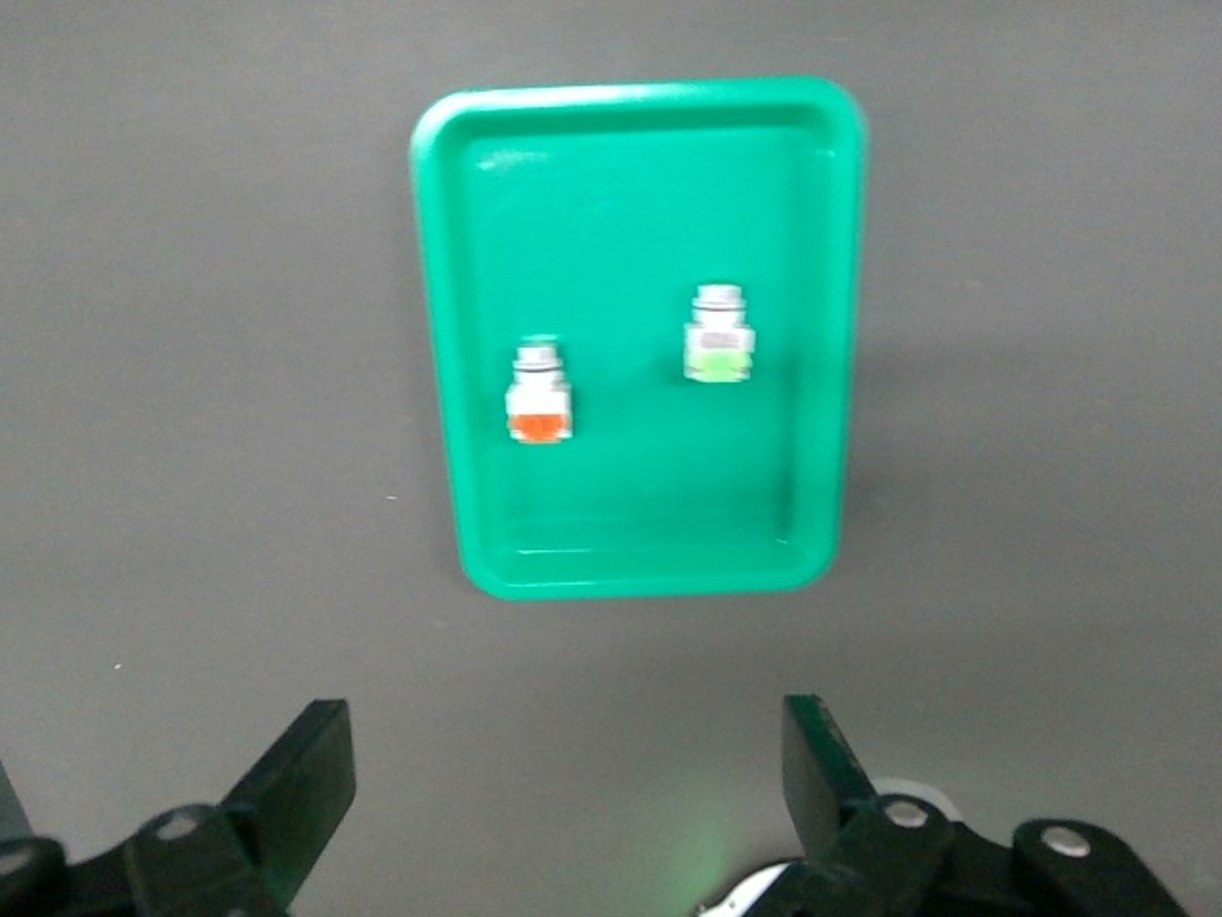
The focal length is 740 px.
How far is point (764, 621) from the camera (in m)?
0.57
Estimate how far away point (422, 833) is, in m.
0.65
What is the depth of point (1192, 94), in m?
0.45
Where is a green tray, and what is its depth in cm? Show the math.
Position in the image: (631, 134)
Edge pixels: (636, 85), (658, 595)
Size in pixels = √((658 − 636)² + (595 − 85)²) = 510 px
True size ≈ 33.1 cm
Depth = focal length × true size ÷ size in pixels = 740 × 33.1 ÷ 510 = 48.0 cm
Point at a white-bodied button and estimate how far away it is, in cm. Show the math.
Position in the image: (539, 392)
Edge pixels: (538, 337), (538, 442)
Size in pixels = 442 − 337 = 105 px
True size ≈ 6.9 cm
Depth = focal length × true size ÷ size in pixels = 740 × 6.9 ÷ 105 = 48.6 cm
